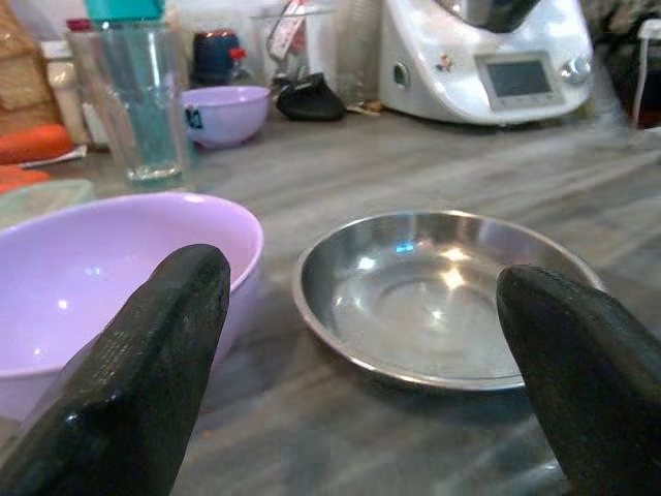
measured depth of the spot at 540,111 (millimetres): 570
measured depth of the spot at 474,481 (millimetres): 158
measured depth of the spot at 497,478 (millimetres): 159
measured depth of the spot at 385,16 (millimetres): 592
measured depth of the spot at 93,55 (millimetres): 325
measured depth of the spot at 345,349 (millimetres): 187
